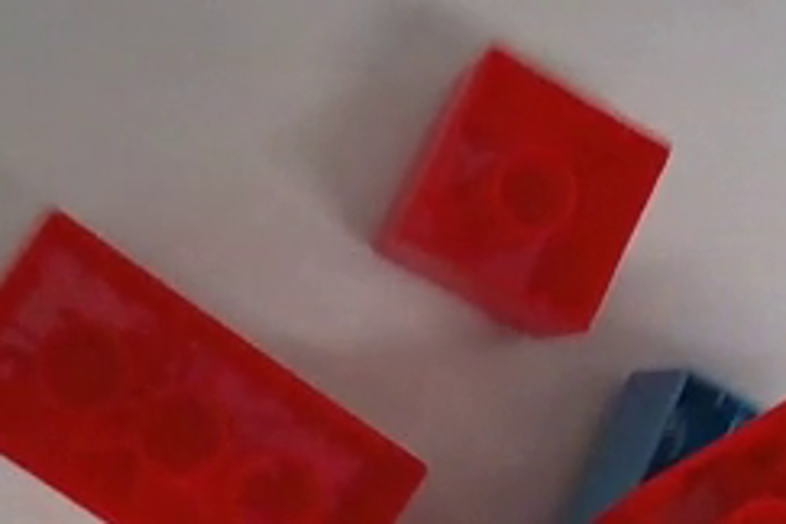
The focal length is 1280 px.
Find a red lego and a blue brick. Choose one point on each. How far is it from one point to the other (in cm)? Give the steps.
Red lego: pixel (92, 376), depth ≈ 17.0 cm
Blue brick: pixel (667, 415), depth ≈ 19.1 cm
Gap in the image plane ≈ 8.2 cm
Depth gap = 19.1 − 17.0 = 2.1 cm
Straight-line distance = √(gap in the image plane² + depth gap²) = √(8.2² + 2.1²) = 8.5 cm
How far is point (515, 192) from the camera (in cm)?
18.4
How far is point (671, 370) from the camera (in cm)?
19.7
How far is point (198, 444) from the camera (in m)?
0.17
